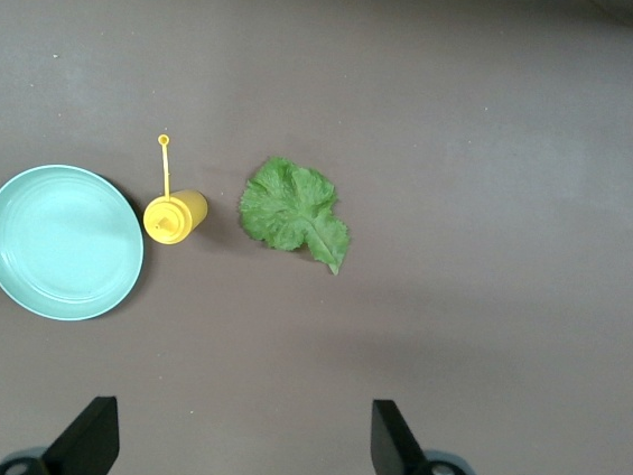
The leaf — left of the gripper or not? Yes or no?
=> no
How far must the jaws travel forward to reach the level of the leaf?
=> 38.4 centimeters
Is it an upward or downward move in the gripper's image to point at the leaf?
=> up
